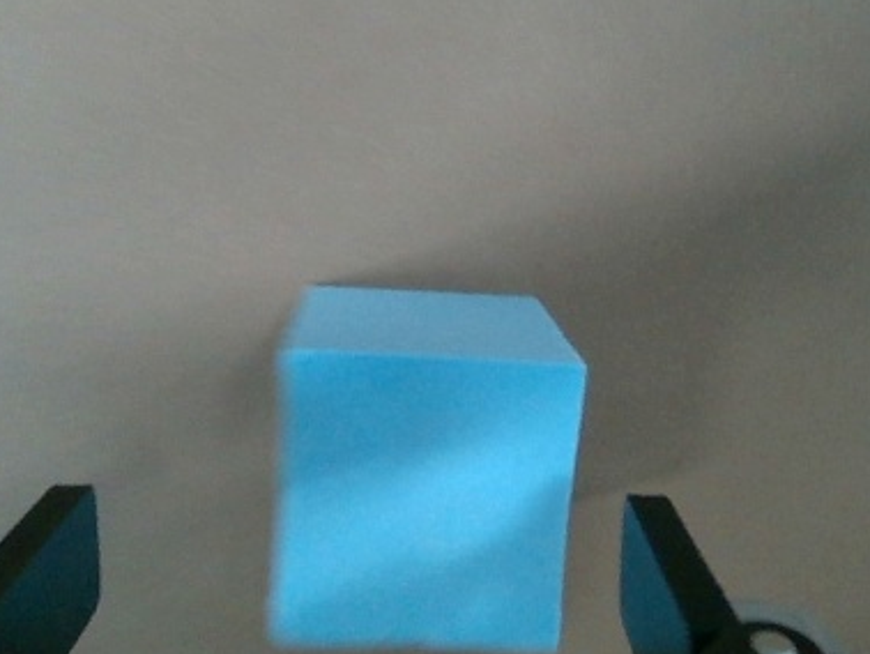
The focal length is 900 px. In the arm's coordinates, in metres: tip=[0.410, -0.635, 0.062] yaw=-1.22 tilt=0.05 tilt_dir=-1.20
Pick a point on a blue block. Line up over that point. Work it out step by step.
Blue block: pixel (424, 475)
Going straight down, the gripper lands at: (361, 538)
Gap right in the image ≈ 0.012 m
Gap up in the image ≈ 0.012 m
Image right, in the arm's axes = (cos(yaw), sin(yaw)) = (cos(-1.22), sin(-1.22)) = (0.344, -0.939)
Image up, in the arm's axes = (-sin(yaw), cos(yaw)) = (0.939, 0.344)
Move = gap right · image right + gap up · image up = 0.012 · (0.344, -0.939) + 0.012 · (0.939, 0.344) = (0.015, -0.007) m
Goal = tip + move = (0.410, -0.635) + (0.015, -0.007) = (0.425, -0.642) m
Length of the move = √(0.015² + (-0.007)²) = 0.017 m
Lined up to begin with (within 0.02 m)? 0.017 < 0.02, so yes
